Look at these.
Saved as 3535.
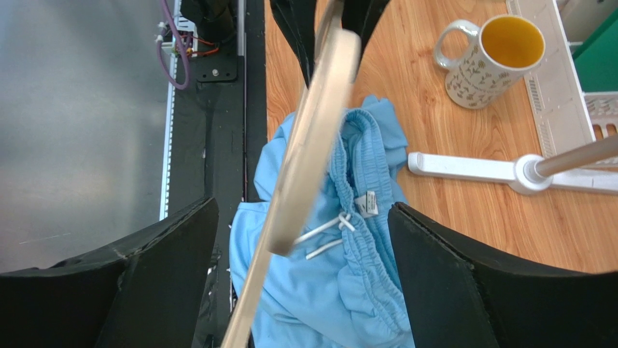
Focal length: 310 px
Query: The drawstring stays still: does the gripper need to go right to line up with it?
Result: Yes
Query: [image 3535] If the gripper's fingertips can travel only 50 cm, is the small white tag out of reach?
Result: No
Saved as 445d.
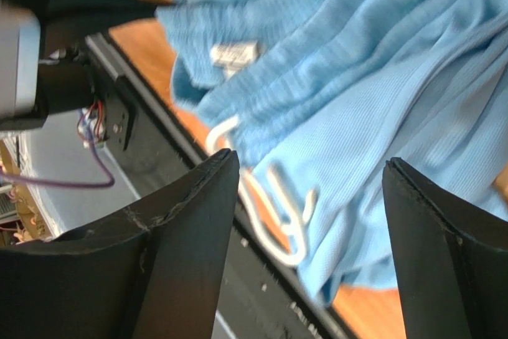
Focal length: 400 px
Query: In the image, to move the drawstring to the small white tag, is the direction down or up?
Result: Up
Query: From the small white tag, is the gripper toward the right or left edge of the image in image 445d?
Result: Right
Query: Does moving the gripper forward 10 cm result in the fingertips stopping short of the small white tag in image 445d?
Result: No
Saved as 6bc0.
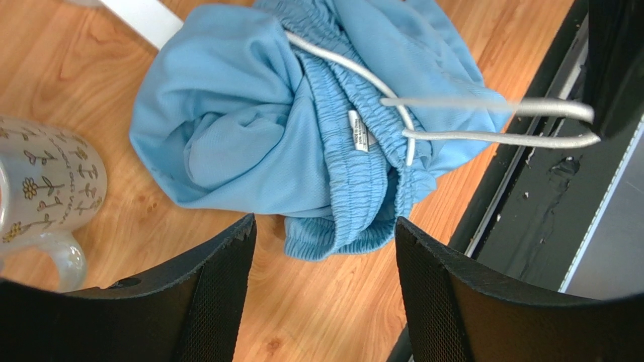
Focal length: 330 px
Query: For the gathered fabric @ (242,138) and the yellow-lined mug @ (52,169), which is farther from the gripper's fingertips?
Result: The yellow-lined mug
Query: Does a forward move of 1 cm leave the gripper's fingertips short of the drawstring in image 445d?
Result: Yes
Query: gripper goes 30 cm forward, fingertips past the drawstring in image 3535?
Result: Yes
